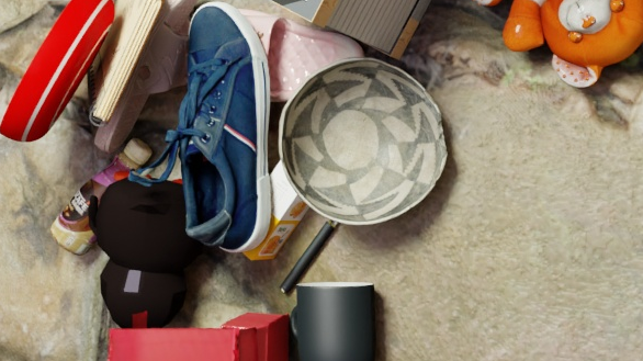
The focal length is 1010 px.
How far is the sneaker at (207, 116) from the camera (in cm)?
113.2
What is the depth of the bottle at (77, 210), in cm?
128.7
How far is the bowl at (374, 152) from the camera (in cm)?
110.1
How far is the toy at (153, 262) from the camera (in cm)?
119.7
